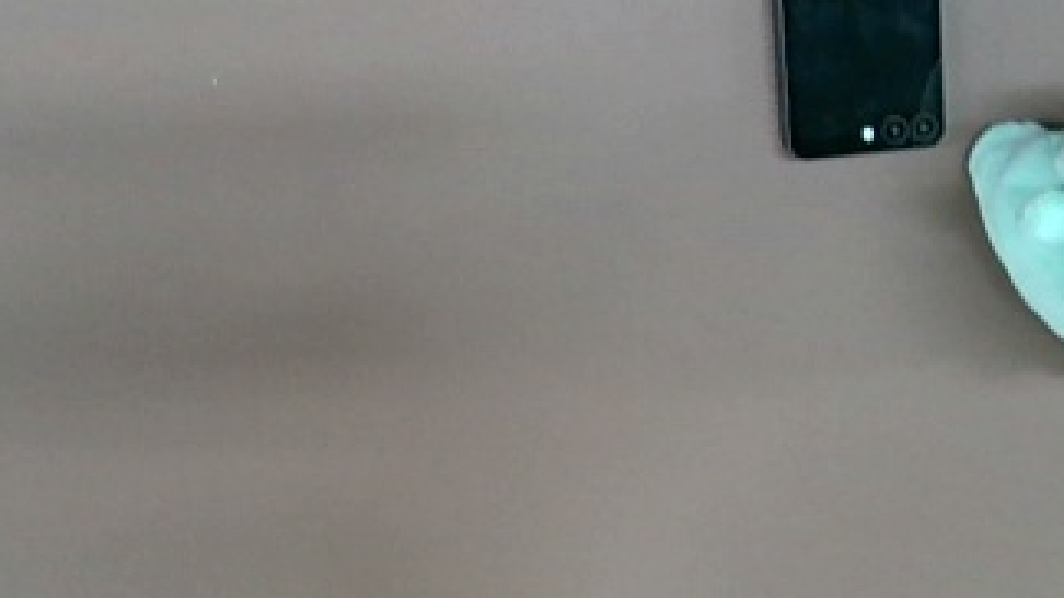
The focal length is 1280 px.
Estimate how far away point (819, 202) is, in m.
0.594
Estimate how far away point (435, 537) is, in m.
0.644
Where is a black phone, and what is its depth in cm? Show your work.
Position in the image: (858, 31)
Edge pixels: (780, 65), (941, 54)
Span in pixels = √((941 − 780)² + (65 − 54)²) = 161 px
Actual span ≈ 7.1 cm
Depth = focal length × actual span / span in pixels = 1280 × 7.1 / 161 = 56.4 cm
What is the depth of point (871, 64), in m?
0.565
